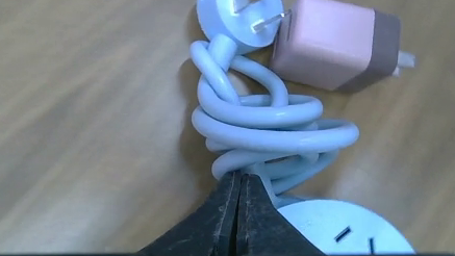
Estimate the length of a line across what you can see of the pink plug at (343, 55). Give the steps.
Physical size ≈ 3.7 cm
Opposite edges: (336, 88), (356, 5)
Apparent size = √((356 − 336)² + (88 − 5)²) = 85 px
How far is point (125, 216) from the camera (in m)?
0.16
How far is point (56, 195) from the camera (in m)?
0.16
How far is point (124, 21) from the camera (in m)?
0.18
